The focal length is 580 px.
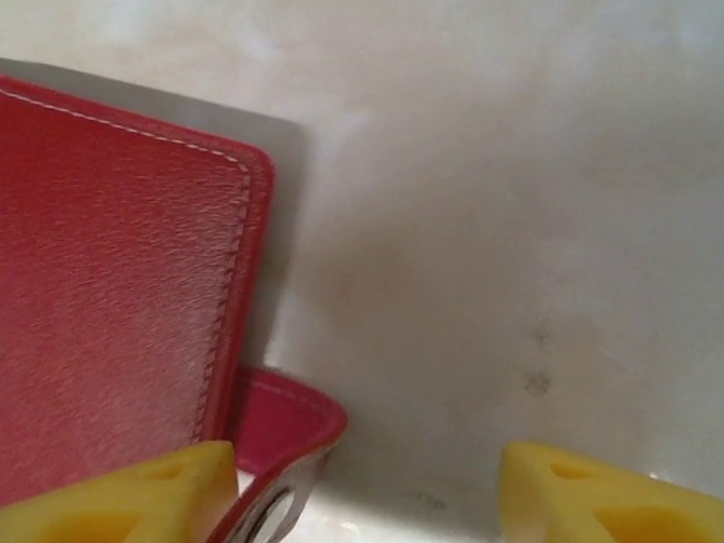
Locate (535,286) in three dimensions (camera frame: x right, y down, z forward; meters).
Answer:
(0.029, 0.002, 0.098)

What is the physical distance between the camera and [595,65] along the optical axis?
8.9cm

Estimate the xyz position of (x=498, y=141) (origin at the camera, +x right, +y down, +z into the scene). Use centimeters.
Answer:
(2.2, -2.1, 9.5)

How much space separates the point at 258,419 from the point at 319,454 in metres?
0.016

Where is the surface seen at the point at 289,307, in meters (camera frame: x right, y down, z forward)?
(-0.013, 0.007, 0.108)

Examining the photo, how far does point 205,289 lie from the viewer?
108mm

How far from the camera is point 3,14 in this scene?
0.365 ft

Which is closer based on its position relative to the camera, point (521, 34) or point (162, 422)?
point (521, 34)

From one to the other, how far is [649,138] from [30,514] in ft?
0.326

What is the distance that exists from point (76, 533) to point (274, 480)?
0.093 feet

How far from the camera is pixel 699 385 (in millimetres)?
94

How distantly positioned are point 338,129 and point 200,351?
4.8 centimetres

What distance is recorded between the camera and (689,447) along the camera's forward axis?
9.7 cm

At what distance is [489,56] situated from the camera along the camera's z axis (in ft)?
0.304

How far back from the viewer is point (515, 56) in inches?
3.62

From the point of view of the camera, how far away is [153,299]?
0.361 ft

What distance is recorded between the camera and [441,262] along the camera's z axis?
0.330ft

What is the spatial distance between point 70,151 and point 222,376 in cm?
5.1

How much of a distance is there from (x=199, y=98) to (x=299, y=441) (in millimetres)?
66
